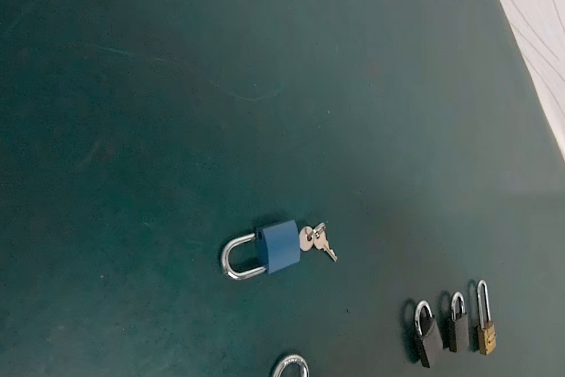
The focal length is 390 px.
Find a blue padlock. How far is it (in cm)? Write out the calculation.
Location: (278, 237)
Opposite edges: (221, 265), (299, 239)
Size in the image = sqrt((299 - 221)^2 + (265 - 239)^2) = 82 px
True size: about 4.6 cm
Depth = focal length * true size / size in the image = 390 * 4.6 / 82 = 21.9 cm
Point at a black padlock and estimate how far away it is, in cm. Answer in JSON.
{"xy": [461, 338], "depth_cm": 37.8}
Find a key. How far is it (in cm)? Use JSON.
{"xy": [320, 230], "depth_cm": 25.4}
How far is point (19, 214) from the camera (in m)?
0.143
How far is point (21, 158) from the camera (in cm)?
14.4
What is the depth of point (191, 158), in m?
0.193
